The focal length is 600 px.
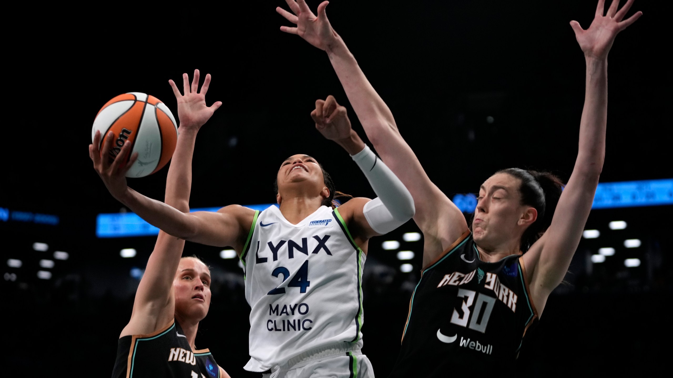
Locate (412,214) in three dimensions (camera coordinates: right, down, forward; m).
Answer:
(0.37, 0.12, 2.89)

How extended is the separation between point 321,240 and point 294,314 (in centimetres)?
42

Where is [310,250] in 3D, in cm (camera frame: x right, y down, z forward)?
(-14, 33, 321)

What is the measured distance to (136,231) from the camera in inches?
714

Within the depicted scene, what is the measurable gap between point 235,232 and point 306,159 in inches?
27.8

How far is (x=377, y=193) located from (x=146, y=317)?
76.3 inches

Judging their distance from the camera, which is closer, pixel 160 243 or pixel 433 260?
pixel 433 260

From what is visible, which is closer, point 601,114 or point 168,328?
point 601,114

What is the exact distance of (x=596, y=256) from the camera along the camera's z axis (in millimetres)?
16562

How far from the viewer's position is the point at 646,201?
14523 mm

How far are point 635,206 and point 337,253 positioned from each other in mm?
13529

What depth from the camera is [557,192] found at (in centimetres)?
370

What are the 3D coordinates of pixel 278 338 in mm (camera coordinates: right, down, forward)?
(-305, 780, 3121)

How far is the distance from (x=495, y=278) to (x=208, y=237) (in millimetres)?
1502

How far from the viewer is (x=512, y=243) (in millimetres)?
3408

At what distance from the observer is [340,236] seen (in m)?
3.27

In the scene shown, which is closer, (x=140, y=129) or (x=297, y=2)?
(x=140, y=129)

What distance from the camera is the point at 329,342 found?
3047 mm

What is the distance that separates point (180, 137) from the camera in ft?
12.4

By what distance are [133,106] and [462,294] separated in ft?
6.29

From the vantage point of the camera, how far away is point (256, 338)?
10.5ft
